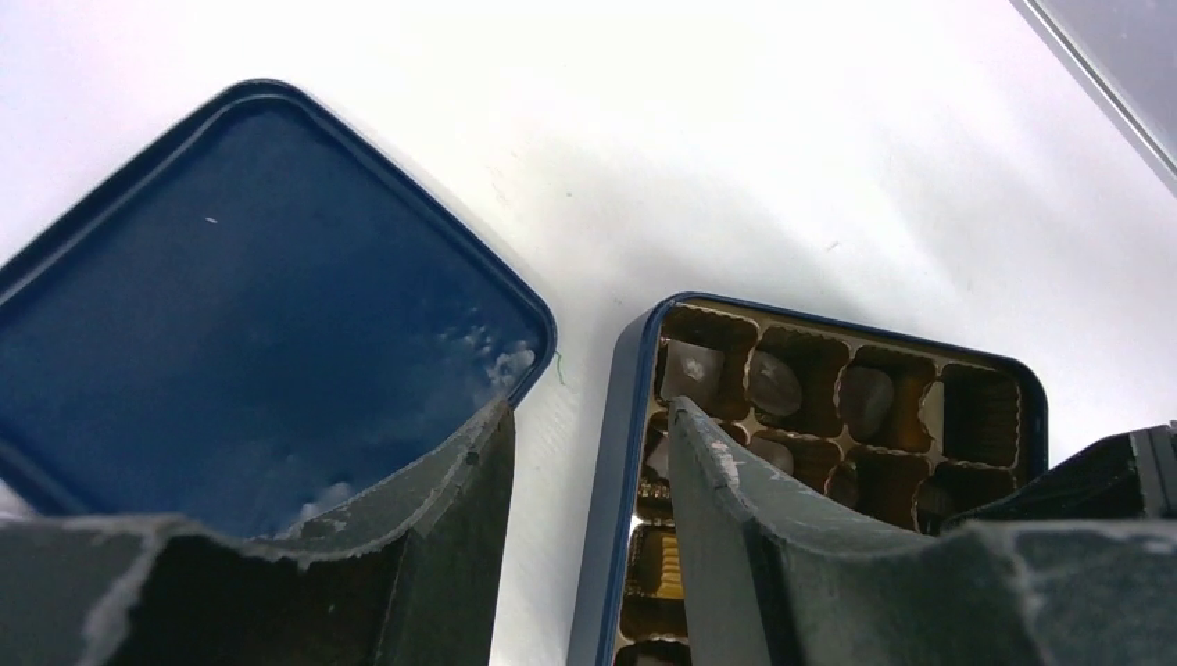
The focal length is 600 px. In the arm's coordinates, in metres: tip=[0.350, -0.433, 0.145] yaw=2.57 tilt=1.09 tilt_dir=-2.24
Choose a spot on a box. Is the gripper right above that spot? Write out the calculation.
Box: pixel (633, 416)
Where the gripper would land: (541, 432)
Gap right in the image ≈ 0.030 m
Gap up in the image ≈ 0.003 m
Image right, in the arm's axes = (cos(yaw), sin(yaw)) = (cos(2.57), sin(2.57)) = (-0.841, 0.541)
Image up, in the arm's axes = (-sin(yaw), cos(yaw)) = (-0.541, -0.841)
Move = gap right × image right + gap up × image up = 0.030 × (-0.841, 0.541) + 0.003 × (-0.541, -0.841) = (-0.027, 0.014) m
Goal = tip + move = (0.350, -0.433) + (-0.027, 0.014) = (0.323, -0.419) m
Distance to move = √((-0.027)² + 0.014²) = 0.030 m
Lined up (within 0.02 m)? 0.030 ≥ 0.02, so no
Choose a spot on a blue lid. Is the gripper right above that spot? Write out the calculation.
Blue lid: pixel (249, 305)
Where the gripper would land: (541, 432)
Gap right in the image ≈ -0.125 m
Gap up in the image ≈ 0.053 m
Image right, in the arm's axes = (cos(yaw), sin(yaw)) = (cos(2.57), sin(2.57)) = (-0.841, 0.541)
Image up, in the arm's axes = (-sin(yaw), cos(yaw)) = (-0.541, -0.841)
Move = gap right × image right + gap up × image up = -0.125 × (-0.841, 0.541) + 0.053 × (-0.541, -0.841) = (0.076, -0.112) m
Goal = tip + move = (0.350, -0.433) + (0.076, -0.112) = (0.426, -0.545) m
Distance to move = √(0.076² + (-0.112)²) = 0.135 m
Lined up (within 0.02 m)? 0.135 ≥ 0.02, so no
